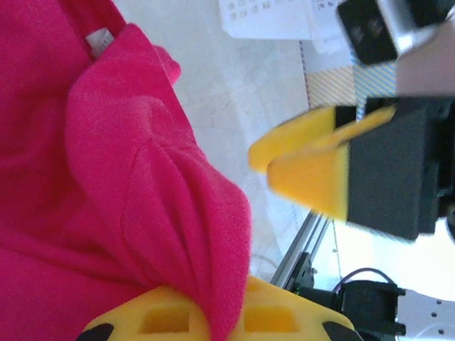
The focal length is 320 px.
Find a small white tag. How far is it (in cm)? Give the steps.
Pixel: (100, 41)
Edge pixels: (91, 48), (108, 30)
Size in pixels = sqrt((108 - 91)^2 + (48 - 30)^2) = 25 px
True size ≈ 1.5 cm
Depth = focal length * true size / size in pixels = 320 * 1.5 / 25 = 19.2 cm
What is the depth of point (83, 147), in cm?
12.0
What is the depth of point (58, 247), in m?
0.141
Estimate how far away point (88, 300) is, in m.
0.134
